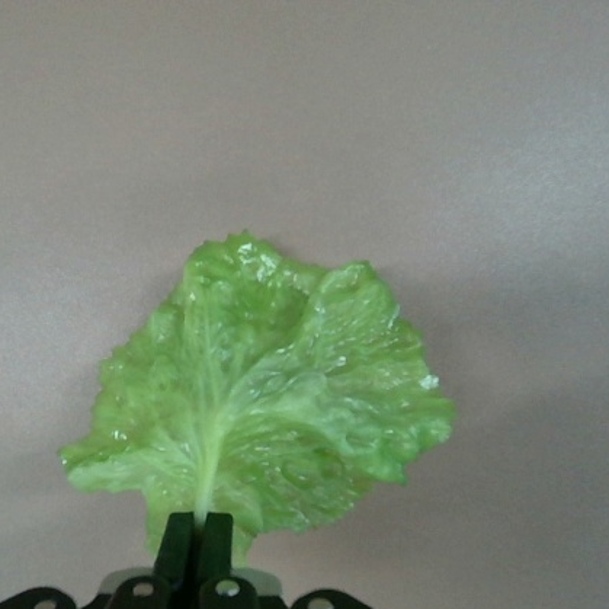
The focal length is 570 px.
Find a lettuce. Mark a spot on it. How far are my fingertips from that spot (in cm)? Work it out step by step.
Where the fingertips would meet: pixel (198, 568), depth ≈ 16.4 cm
Lettuce: pixel (276, 391), depth ≈ 16.7 cm
Ahead = object depth - fingertip depth = 16.7 - 16.4 = 0.3 cm
Right of the fingertips ≈ 2.3 cm
Down from the fingertips ≈ -5.1 cm
Total distance = sqrt(ahead^2 + right^2 + down^2) = sqrt(0.3^2 + 2.3^2 + (-5.1)^2) = 5.6 cm
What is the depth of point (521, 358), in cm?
23.7
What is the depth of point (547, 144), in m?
0.233
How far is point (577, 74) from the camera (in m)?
0.231
